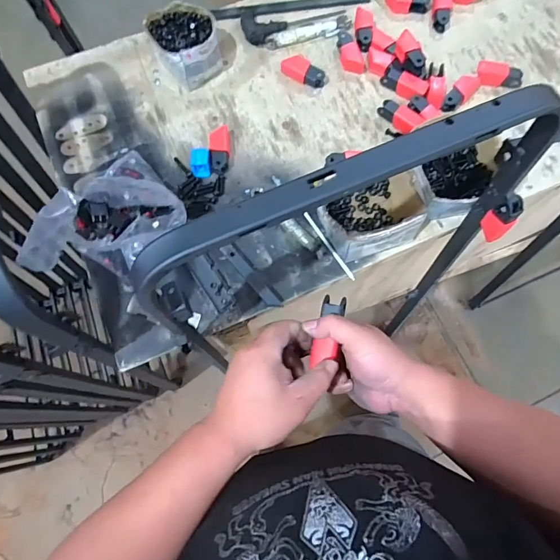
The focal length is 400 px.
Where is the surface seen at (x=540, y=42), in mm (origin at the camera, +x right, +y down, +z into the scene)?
(555, -506, 861)

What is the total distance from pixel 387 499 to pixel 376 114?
2.244 ft

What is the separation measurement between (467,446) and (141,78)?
2.688 feet

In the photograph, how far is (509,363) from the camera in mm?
1390

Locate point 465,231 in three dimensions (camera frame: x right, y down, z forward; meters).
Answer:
(0.314, -0.083, 0.686)

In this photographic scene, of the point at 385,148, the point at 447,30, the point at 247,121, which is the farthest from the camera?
the point at 447,30

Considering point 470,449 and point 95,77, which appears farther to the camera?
point 95,77

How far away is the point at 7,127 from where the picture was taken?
2.458 feet

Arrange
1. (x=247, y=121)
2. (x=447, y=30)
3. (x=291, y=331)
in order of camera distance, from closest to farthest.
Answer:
(x=291, y=331), (x=247, y=121), (x=447, y=30)

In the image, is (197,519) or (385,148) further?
(385,148)

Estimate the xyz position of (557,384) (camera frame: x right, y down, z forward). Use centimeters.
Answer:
(97.6, 36.9, 142.4)

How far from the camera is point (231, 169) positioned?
0.731 metres

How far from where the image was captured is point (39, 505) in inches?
49.05

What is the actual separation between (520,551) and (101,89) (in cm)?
90.5

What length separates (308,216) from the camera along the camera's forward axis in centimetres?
69.5

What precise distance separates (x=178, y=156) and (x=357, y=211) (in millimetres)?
340

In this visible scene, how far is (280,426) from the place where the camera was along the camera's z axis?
0.358 metres

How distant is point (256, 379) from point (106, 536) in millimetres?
162

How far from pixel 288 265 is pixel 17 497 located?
47.39 inches

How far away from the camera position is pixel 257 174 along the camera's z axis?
73.1 cm

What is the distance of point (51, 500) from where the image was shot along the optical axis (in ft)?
4.144

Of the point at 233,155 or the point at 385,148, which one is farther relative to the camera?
the point at 233,155

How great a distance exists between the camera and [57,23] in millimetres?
756
